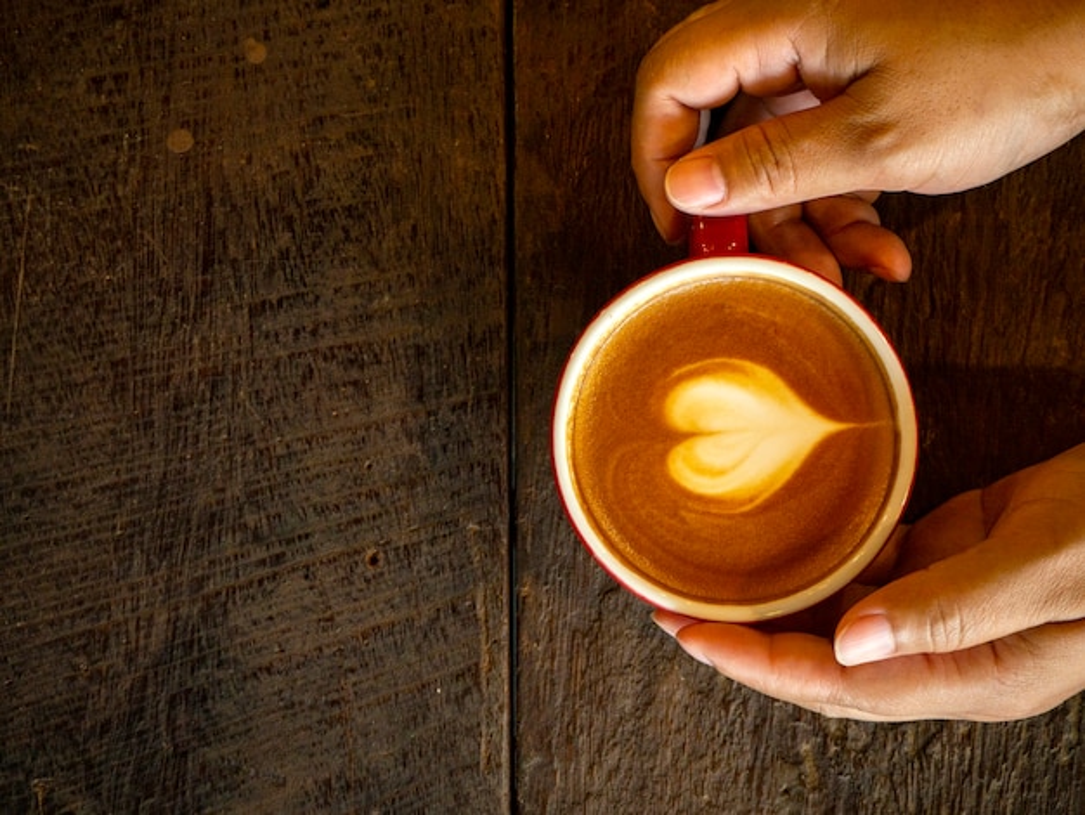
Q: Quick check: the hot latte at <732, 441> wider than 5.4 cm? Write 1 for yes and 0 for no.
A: 1
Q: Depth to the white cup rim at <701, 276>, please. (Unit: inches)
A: About 16.4 in from the camera.
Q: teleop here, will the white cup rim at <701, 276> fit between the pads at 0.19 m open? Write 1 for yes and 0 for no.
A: 1
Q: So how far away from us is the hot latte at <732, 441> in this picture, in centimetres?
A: Around 42.2 cm.
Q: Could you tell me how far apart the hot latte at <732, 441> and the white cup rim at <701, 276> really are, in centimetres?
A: It comes to 4.5 cm.
